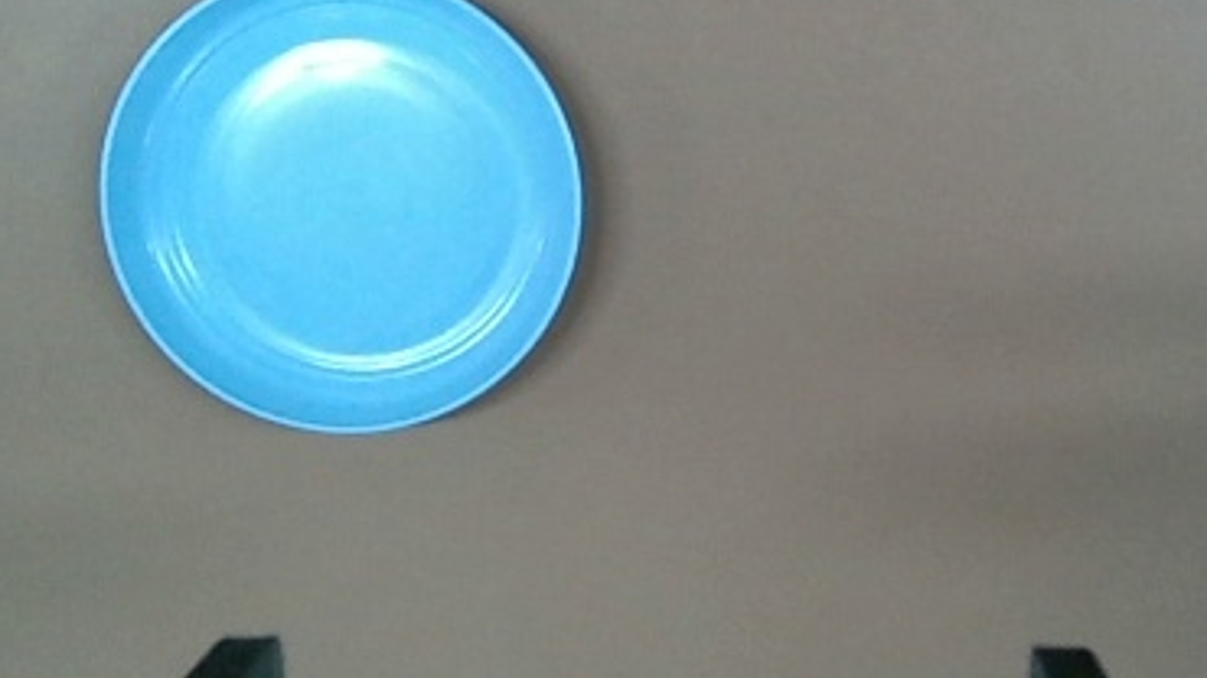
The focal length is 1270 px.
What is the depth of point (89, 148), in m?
0.537
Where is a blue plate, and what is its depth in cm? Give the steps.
Location: (340, 193)
Edge pixels: (102, 198), (582, 198)
Apparent size = 582 - 102 = 480 px
Real size ≈ 19.9 cm
Distance from the camera = focal length * real size / apparent size = 1270 * 19.9 / 480 = 52.7 cm
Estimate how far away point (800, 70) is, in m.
0.552
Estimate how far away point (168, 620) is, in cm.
56.6
